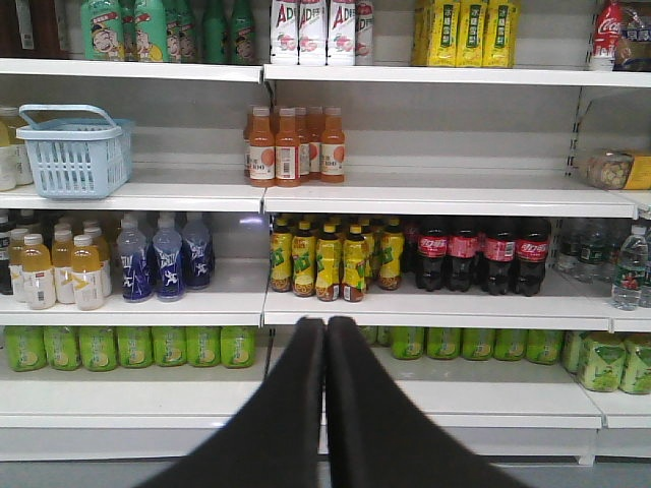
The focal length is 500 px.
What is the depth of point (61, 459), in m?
1.329
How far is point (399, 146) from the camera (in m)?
1.490
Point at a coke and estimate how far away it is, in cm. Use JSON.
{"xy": [432, 233], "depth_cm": 135.2}
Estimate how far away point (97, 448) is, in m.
1.318
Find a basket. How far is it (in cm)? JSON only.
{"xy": [79, 157], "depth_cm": 108.5}
